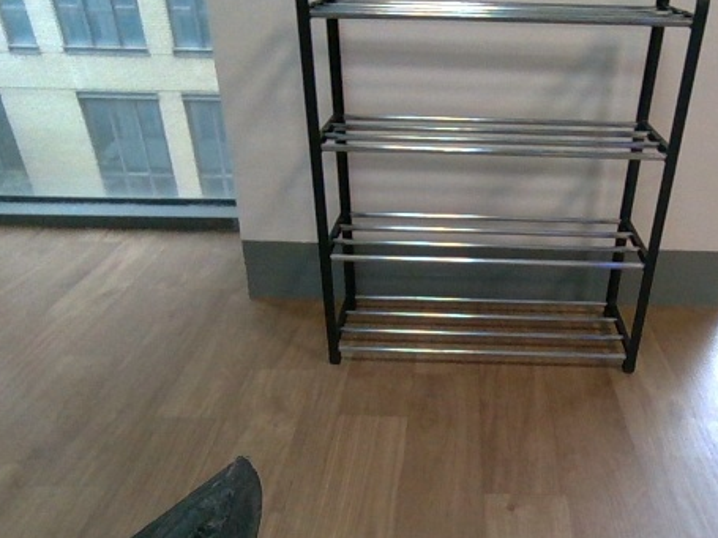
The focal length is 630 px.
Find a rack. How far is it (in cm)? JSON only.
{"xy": [365, 324], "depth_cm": 114.6}
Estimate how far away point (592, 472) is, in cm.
81.8
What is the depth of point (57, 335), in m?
1.106
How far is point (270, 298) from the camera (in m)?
1.232
